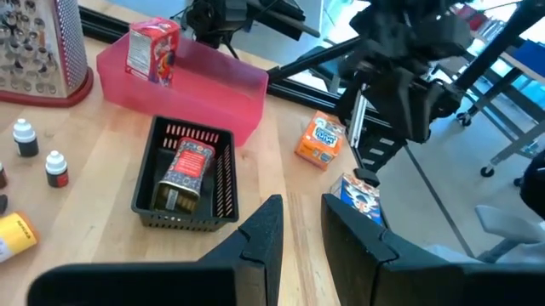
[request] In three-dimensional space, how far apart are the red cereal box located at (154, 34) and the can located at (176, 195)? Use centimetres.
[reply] 23.6 cm.
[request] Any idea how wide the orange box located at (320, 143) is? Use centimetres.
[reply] 7.3 cm.
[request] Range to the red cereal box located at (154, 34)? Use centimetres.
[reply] 38.2 cm.
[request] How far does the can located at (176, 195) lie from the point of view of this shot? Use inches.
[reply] 12.0 in.
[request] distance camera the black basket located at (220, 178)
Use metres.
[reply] 0.383 m.
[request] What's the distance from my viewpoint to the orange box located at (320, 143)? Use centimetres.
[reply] 50.9 cm.
